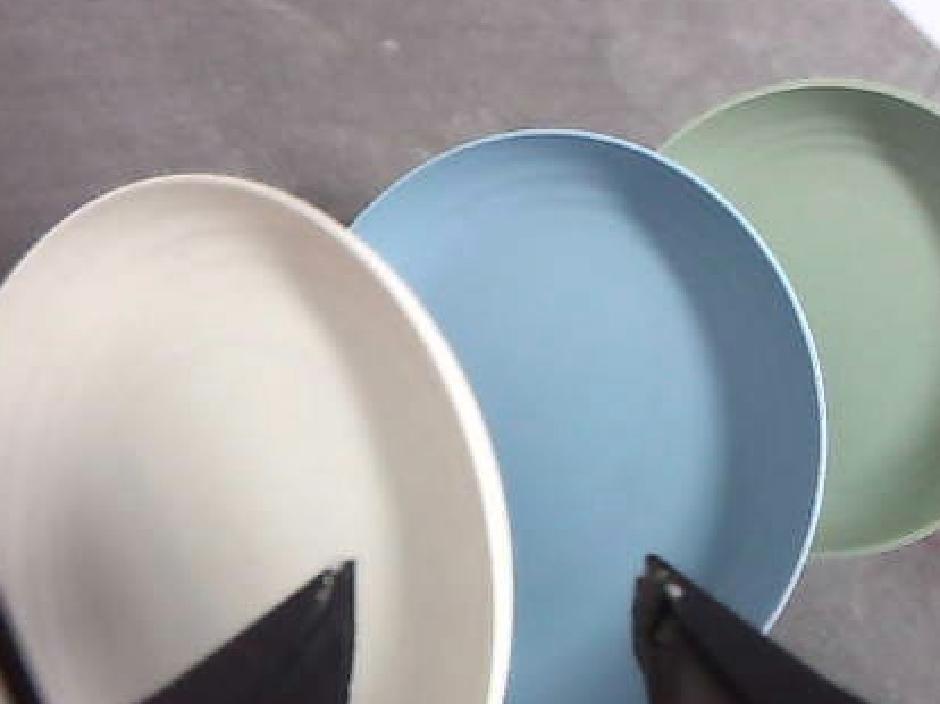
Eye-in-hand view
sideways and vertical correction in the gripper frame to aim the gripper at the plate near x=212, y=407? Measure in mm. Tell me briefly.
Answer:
It's 82 millimeters to the left and 37 millimeters down.
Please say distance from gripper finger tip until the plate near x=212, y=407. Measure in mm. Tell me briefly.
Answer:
My estimate: 189 millimeters.
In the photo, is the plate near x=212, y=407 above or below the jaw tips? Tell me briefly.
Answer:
In the photo, the plate near x=212, y=407 is above the jaw tips.
